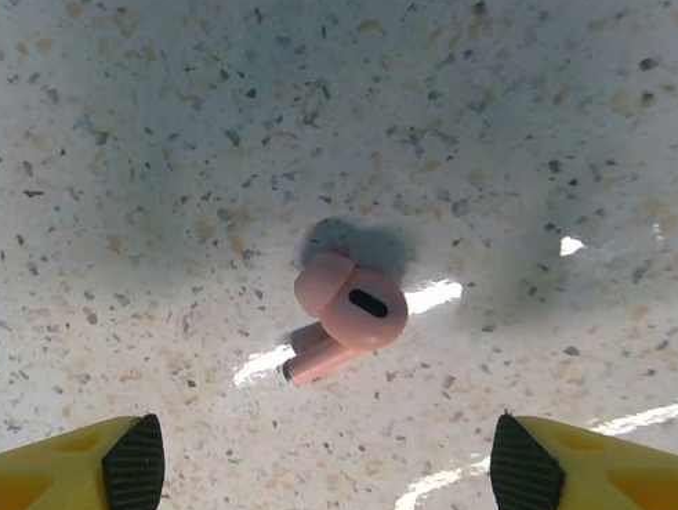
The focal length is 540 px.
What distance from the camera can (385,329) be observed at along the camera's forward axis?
0.10m

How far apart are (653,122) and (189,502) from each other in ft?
0.45

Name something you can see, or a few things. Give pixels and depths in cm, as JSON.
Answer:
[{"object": "pink earbud", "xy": [344, 314], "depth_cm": 10.4}, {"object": "table", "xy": [82, 114], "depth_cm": 10.0}]

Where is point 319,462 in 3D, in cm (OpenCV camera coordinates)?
(-0.5, 5.1, 13.3)

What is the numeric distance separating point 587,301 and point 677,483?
0.04 meters

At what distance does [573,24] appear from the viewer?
8.7 cm

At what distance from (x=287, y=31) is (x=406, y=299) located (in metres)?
0.06

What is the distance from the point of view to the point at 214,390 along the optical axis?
12.6 cm

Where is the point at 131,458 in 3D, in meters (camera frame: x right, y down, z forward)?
(-0.031, 0.031, 0.080)

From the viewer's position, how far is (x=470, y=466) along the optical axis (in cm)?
12.9

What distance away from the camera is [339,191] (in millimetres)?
102

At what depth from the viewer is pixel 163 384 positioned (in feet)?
0.42

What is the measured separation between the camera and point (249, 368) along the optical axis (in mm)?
122

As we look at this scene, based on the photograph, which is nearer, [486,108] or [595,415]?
[486,108]

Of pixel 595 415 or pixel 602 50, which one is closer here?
pixel 602 50

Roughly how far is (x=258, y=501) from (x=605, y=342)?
93 millimetres

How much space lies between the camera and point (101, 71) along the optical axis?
0.10 meters

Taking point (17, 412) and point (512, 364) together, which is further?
point (17, 412)
